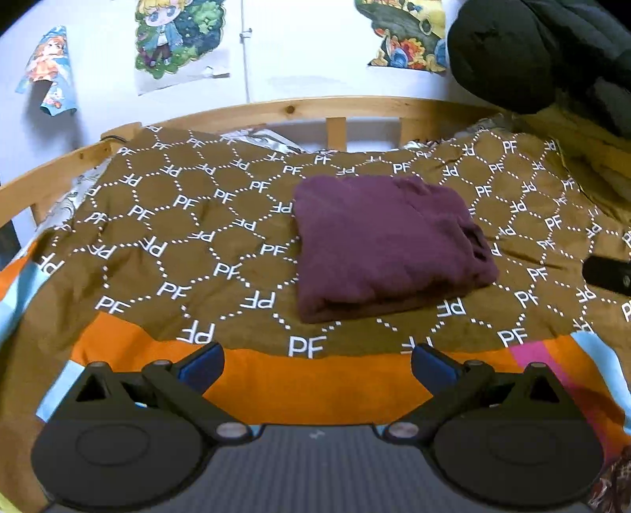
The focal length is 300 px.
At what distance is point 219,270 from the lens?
1.119 ft

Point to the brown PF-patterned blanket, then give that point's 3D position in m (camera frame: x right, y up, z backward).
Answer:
(189,221), at (-0.177, 0.051, -0.385)

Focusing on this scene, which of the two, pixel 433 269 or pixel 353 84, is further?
pixel 353 84

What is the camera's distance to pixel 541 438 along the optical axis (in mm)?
41

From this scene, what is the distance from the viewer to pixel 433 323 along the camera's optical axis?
271 mm

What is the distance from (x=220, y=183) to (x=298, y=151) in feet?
0.79

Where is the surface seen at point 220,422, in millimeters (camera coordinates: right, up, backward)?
(-23, -39, -59)

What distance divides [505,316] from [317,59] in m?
0.71

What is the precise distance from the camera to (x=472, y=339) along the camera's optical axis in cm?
24.5

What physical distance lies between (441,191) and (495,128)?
37.5 centimetres

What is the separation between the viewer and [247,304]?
0.29m

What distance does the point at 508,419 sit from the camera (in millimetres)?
52

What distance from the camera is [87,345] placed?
0.588 feet

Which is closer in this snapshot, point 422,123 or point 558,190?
point 558,190

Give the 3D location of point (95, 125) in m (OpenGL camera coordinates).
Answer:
(-0.631, 0.389, -0.601)

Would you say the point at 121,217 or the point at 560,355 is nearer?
the point at 560,355

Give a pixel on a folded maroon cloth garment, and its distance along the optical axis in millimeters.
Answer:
[385,245], 279 millimeters

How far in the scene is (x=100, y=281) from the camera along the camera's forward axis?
24.2cm

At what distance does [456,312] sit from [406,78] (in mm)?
683
